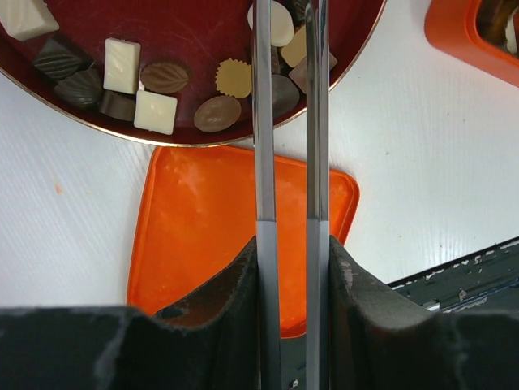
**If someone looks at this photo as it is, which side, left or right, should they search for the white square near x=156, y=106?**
left

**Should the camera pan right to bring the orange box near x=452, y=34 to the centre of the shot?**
yes

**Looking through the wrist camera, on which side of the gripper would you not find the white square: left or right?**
right

